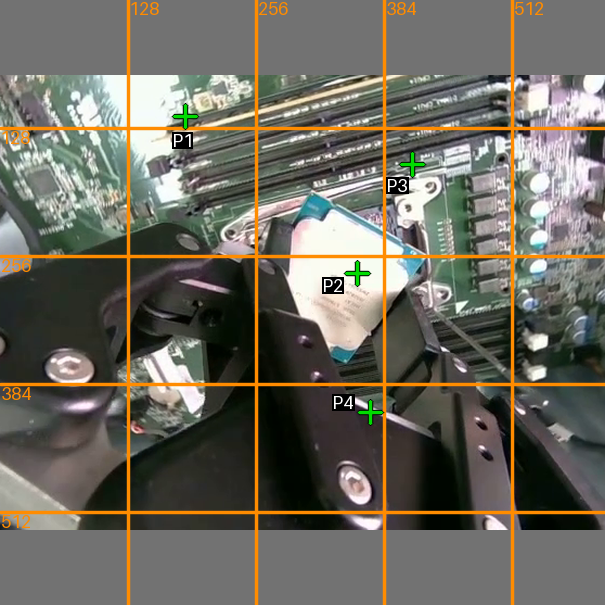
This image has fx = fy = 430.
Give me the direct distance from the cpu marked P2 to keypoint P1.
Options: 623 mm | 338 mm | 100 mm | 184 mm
100 mm
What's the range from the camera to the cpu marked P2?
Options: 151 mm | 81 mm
151 mm
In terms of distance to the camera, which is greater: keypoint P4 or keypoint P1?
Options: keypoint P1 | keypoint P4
keypoint P1
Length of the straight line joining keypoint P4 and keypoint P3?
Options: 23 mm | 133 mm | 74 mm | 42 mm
133 mm
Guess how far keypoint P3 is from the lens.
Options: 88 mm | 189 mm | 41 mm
189 mm
